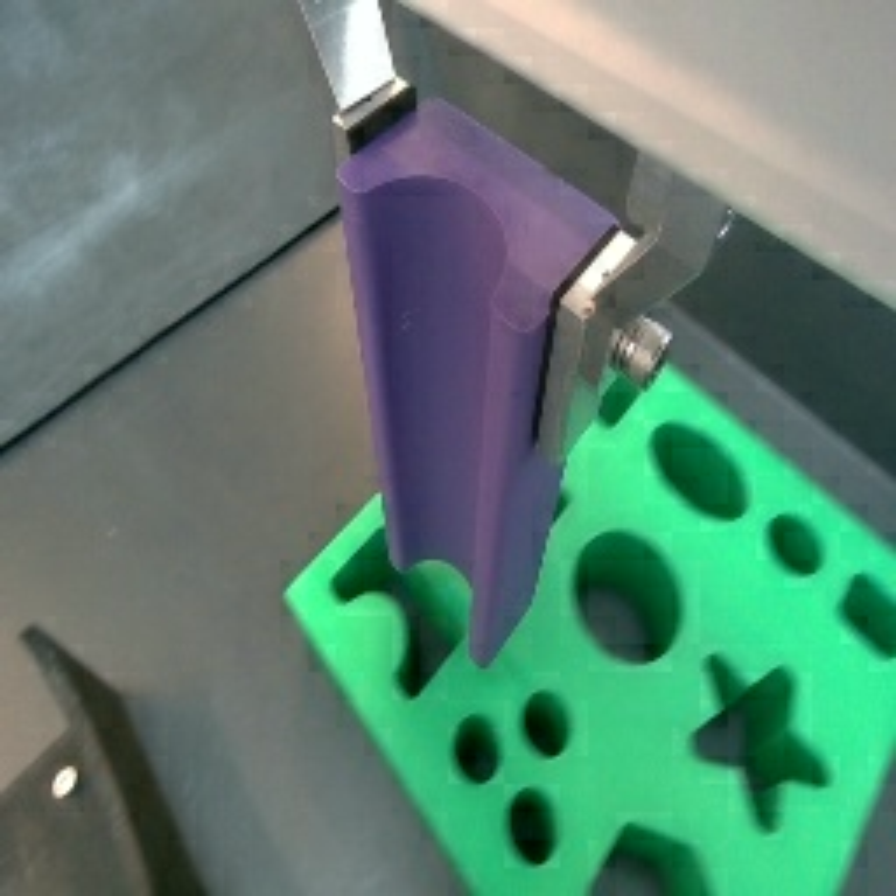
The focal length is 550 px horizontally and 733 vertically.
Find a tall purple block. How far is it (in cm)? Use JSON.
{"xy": [463, 243], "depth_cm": 12.5}
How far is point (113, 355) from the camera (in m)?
0.392
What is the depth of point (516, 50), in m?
0.087
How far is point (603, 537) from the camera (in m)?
0.277
